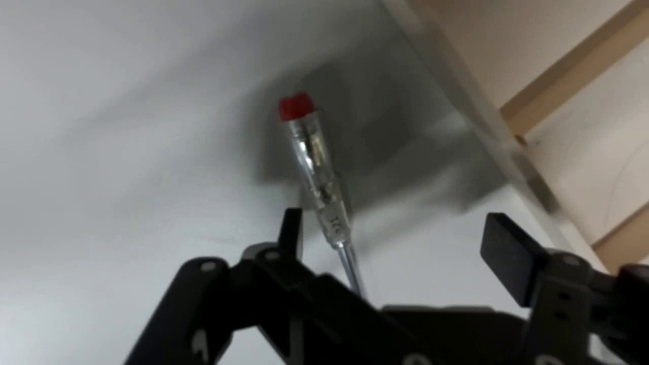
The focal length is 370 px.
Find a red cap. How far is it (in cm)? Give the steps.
Pixel: (296, 106)
Edges: (279, 112), (311, 100)
Apparent size = √((311 − 279)² + (112 − 100)²) = 34 px
Real size ≈ 1.5 cm
Depth = focal length × real size ÷ apparent size = 370 × 1.5 ÷ 34 = 16.3 cm
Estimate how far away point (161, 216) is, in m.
0.18
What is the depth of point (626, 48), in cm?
16.5
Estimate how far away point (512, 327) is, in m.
0.09
